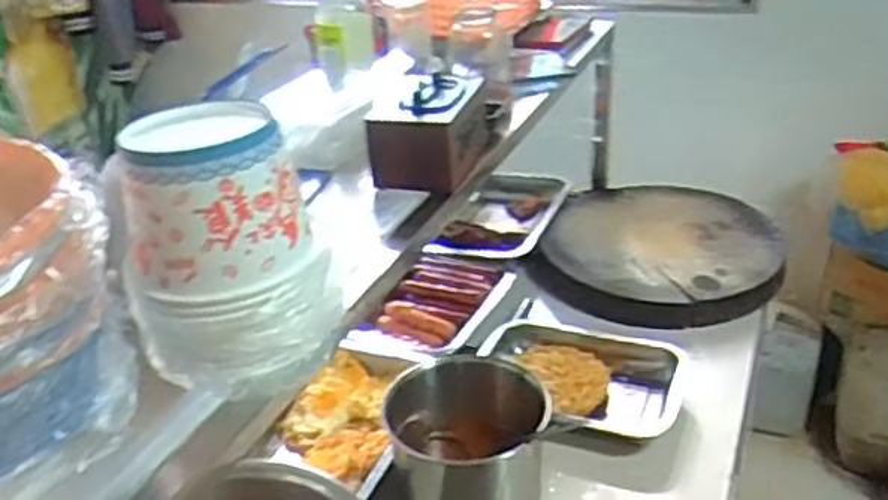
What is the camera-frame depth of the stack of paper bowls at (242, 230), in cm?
59.5
